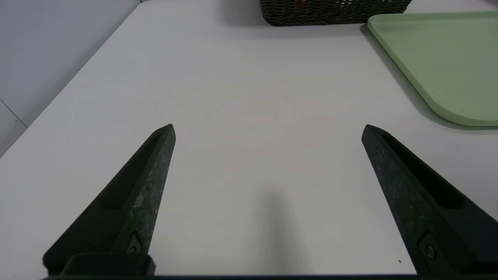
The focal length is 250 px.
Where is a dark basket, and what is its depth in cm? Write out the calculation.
Position in the image: (286, 13)
Endpoints: (262, 13), (399, 13)
Apparent size = 399 - 262 = 137 px
True size ≈ 22.3 cm
Depth = focal length × true size / apparent size = 250 × 22.3 / 137 = 40.7 cm
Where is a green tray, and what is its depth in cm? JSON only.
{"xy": [440, 46], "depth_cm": 35.4}
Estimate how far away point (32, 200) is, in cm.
21.0
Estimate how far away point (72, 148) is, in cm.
24.9
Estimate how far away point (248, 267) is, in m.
0.169
